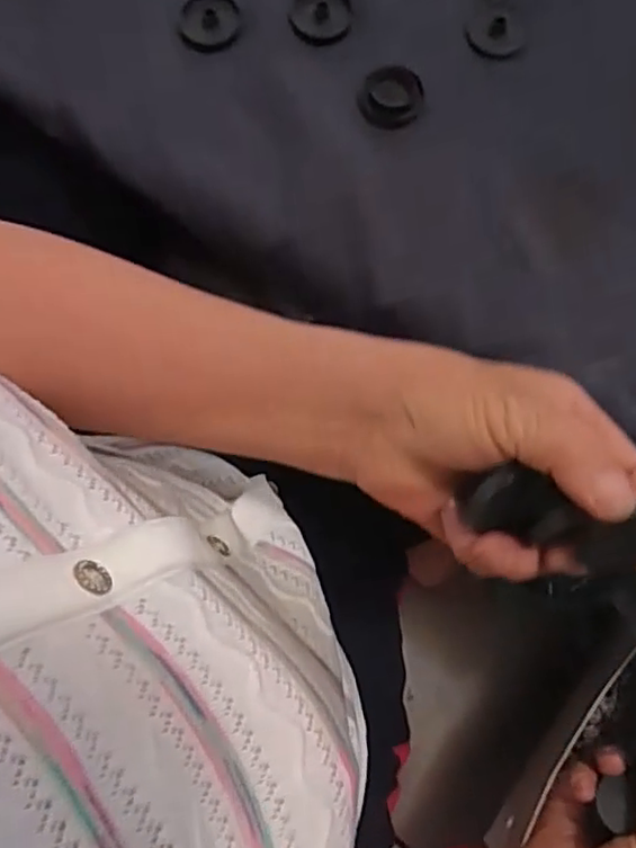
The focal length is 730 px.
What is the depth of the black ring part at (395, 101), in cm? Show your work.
Edges: (358, 99), (424, 99)
True span ≈ 3.5 cm
Apparent span = 424 - 358 = 66 px
Depth = focal length × true span / apparent span = 730 × 3.5 / 66 = 38.7 cm
